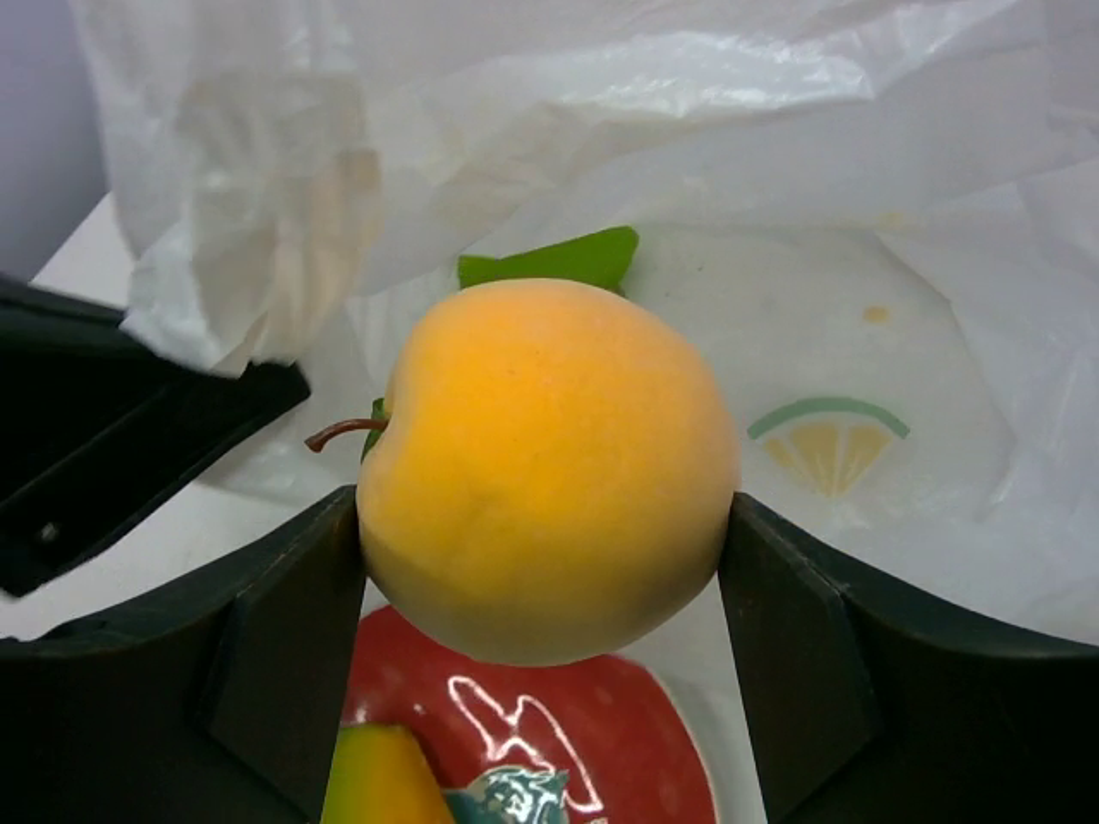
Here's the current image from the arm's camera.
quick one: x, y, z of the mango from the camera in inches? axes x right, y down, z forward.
(-2.5, 5.8, 10.4)
